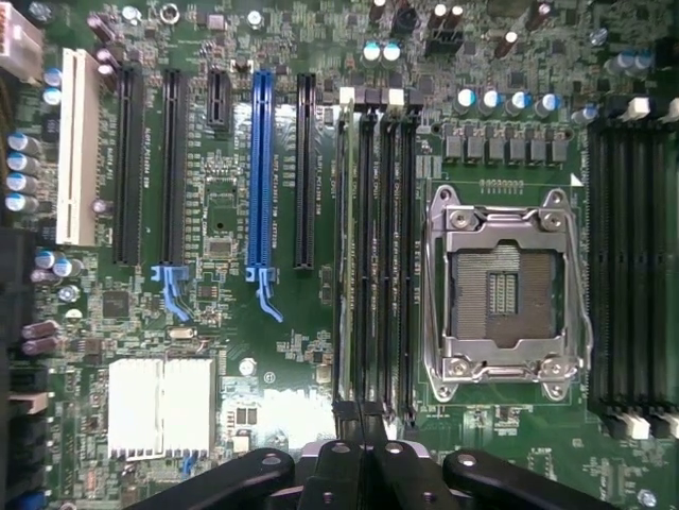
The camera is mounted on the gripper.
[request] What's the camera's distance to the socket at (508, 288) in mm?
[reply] 200 millimeters
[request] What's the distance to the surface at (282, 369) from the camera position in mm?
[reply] 196 millimeters
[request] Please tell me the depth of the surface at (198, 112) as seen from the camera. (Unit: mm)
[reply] 198 millimeters
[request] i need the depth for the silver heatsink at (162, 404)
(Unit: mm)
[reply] 185 millimeters
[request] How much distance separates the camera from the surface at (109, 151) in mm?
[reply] 195 millimeters
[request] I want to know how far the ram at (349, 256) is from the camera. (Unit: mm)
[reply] 196 millimeters
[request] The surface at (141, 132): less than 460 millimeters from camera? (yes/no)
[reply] yes
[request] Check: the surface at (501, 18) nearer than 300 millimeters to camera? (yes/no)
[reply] yes
